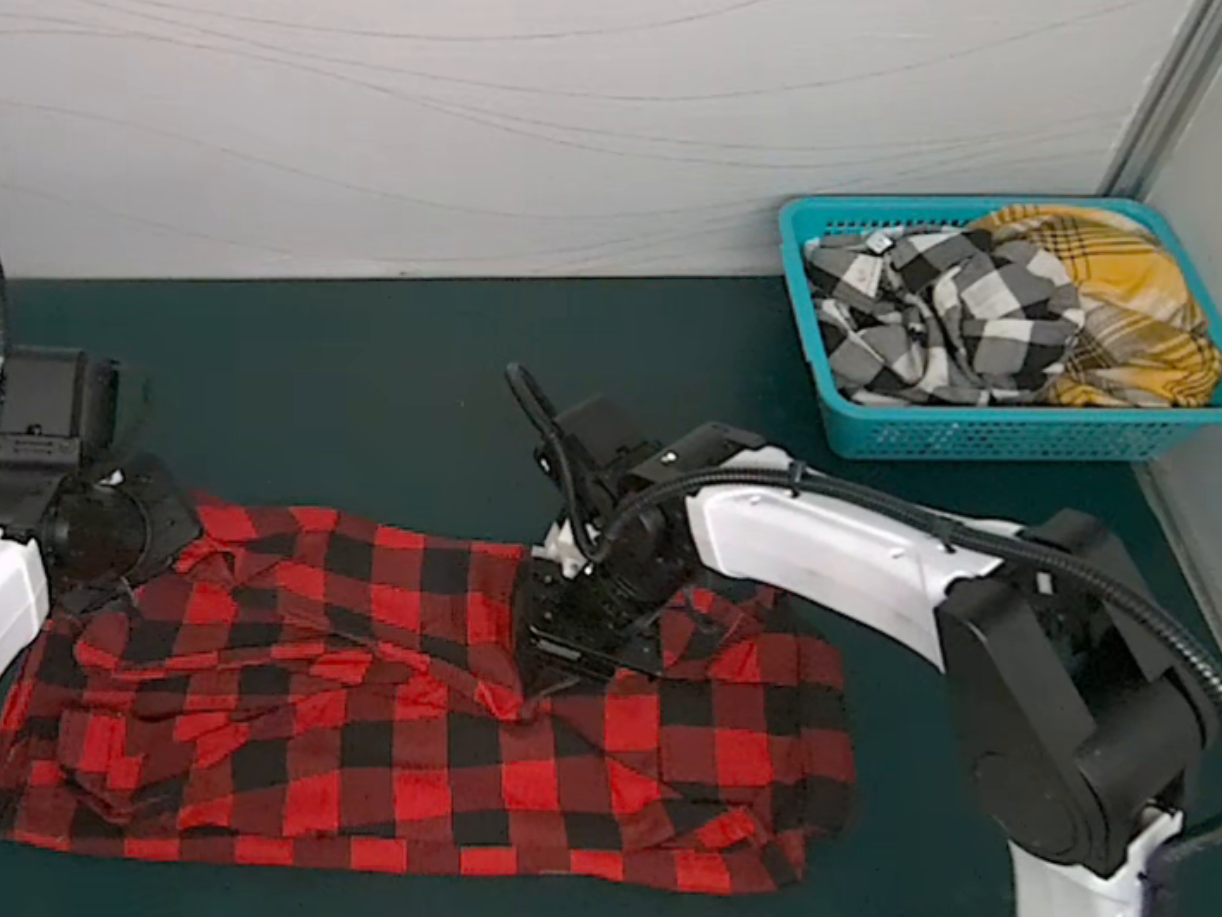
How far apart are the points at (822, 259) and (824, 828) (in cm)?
51.6
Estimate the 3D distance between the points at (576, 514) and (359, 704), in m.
0.25
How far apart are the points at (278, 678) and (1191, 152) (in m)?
0.92
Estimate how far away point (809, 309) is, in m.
1.09
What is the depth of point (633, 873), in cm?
86.3
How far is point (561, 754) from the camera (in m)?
0.90
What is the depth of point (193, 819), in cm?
88.5
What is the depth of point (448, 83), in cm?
112.4
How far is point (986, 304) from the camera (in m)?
1.08
